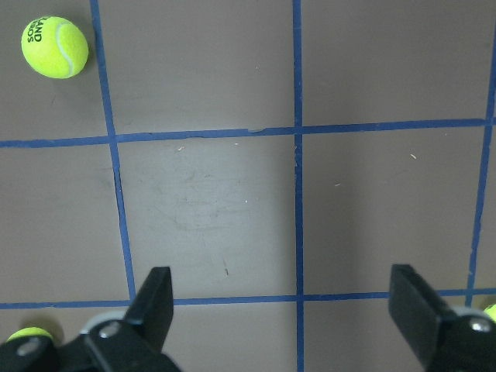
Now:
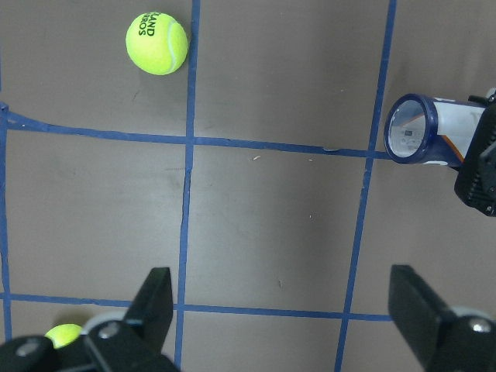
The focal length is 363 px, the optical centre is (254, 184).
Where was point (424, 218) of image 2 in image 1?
[366, 190]
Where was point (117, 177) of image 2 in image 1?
[50, 184]
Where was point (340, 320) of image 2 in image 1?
[295, 303]
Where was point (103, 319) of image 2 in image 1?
[63, 321]
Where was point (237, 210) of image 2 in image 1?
[171, 203]
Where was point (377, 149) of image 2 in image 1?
[303, 124]
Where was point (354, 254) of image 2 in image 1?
[298, 235]
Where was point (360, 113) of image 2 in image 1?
[280, 89]
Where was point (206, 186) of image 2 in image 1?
[136, 182]
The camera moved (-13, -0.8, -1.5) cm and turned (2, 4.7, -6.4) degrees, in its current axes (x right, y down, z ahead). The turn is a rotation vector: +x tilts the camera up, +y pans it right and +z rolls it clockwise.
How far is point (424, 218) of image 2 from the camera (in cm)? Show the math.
Same point in image 1: (366, 190)
Lens distortion: small
With the camera's turn undone = (366, 190) rotated by (-2, -4.7, 6.4) degrees = (332, 213)
Parallax in x = 332 - 424 = -92 px
Pixels from centre = 332 - 254 = 78 px
Depth = (focal length × move right - pixels from centre × move ahead) / parallax = (363 × (-13) - 78 × (-1.5)) / (-92) = (-4719 - (-117)) / (-92) = -4602 / (-92) = 50.0 cm
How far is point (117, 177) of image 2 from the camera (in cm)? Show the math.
Same point in image 1: (50, 184)
Lens distortion: small
With the camera's turn undone = (50, 184) rotated by (-2, -4.7, 6.4) degrees = (10, 171)
Parallax in x = 10 - 117 = -107 px
Pixels from centre = 10 - 254 = -244 px
Depth = (focal length × move right - pixels from centre × move ahead) / parallax = (363 × (-13) - (-244) × (-1.5)) / (-107) = (-4719 - 366) / (-107) = -5085 / (-107) = 47.5 cm
